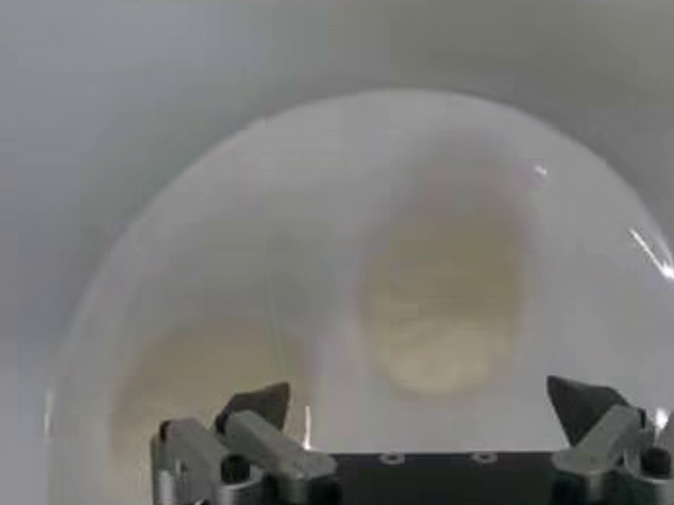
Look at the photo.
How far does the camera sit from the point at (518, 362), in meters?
0.315 meters
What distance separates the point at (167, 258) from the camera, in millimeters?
275 millimeters
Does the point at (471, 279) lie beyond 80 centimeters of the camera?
no
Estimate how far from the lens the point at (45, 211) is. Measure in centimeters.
28.4 centimeters
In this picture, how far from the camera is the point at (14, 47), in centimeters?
28.0 centimeters
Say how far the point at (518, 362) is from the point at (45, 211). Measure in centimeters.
23.0 centimeters
